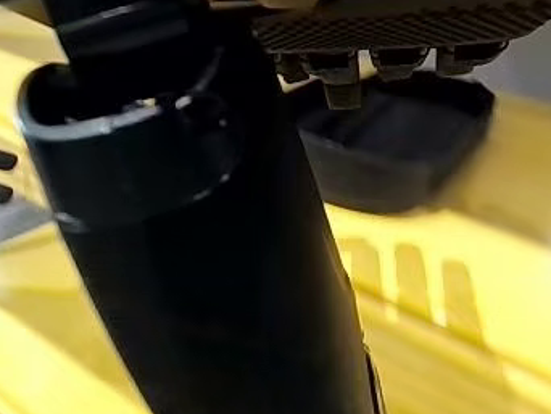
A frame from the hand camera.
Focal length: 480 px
Seen from the camera, the spot at pixel (495, 240) lies at a depth of 29.4 centimeters.
Looking through the camera, the spot at pixel (268, 260) is about 6.5 centimeters away.
The spot at pixel (181, 361) lies at roughly 7.0 centimeters from the camera.
The spot at pixel (181, 361) and the spot at pixel (268, 260) sit about 1.9 centimeters from each other.
The spot at pixel (453, 184) and the spot at pixel (33, 63) are 42.1 centimeters apart.
Between the spot at pixel (393, 181) and the spot at pixel (179, 324), the distance is 24.8 centimeters.
Depth comparison of the spot at pixel (393, 181) and the spot at pixel (179, 324): the farther is the spot at pixel (393, 181).
